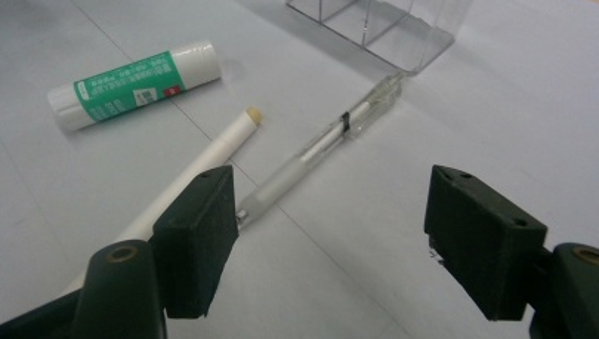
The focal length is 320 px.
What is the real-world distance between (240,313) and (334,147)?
0.10 m

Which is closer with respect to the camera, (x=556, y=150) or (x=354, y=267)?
(x=354, y=267)

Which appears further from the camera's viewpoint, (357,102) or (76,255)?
(357,102)

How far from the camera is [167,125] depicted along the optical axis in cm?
19.8

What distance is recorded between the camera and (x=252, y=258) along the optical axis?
15.4cm

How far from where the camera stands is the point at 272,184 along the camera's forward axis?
0.17 m

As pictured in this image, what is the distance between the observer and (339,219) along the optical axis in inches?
6.41

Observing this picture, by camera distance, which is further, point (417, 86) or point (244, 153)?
point (417, 86)

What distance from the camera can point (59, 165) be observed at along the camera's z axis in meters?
0.18

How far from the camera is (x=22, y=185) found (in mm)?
178

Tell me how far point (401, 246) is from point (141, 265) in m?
0.12

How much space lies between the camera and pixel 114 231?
16.2cm

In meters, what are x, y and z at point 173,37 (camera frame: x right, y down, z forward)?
(-0.095, -0.099, 0.243)

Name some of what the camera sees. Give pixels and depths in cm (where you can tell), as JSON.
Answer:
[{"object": "long white stick", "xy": [193, 170]}, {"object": "green-and-white glue stick", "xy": [130, 85], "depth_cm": 18.6}, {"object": "clear plastic organiser", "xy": [374, 18]}, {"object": "clear pen", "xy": [320, 145]}]

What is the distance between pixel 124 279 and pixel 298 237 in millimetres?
107

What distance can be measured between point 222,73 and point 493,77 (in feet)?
0.60

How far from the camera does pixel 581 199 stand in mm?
166

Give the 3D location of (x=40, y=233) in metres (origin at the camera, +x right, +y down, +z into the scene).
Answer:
(-0.132, 0.032, 0.164)
